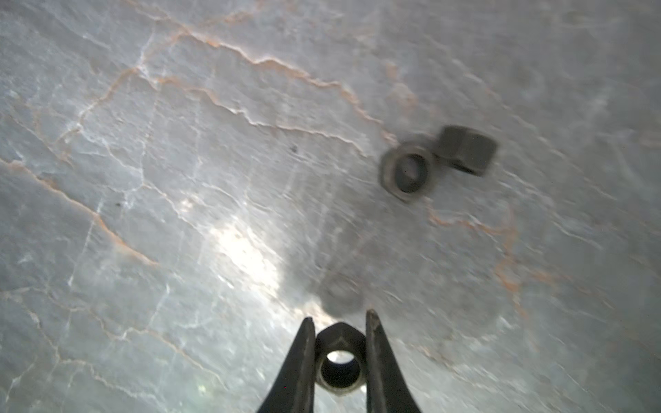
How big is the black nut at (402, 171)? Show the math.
Real size ≈ 2.1 cm
Endpoints: (380, 170), (432, 173)
Apparent size = √((432 - 380)² + (173 - 170)²) = 52 px
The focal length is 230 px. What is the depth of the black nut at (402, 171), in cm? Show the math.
Depth = focal length × real size / apparent size = 230 × 2.1 / 52 = 9.3 cm
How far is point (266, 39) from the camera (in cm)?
9.2
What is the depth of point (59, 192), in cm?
10.0
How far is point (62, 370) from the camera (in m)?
0.114
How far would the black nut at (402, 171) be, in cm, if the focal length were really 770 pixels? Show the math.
Depth = focal length × real size / apparent size = 770 × 2.1 / 52 = 31.1 cm
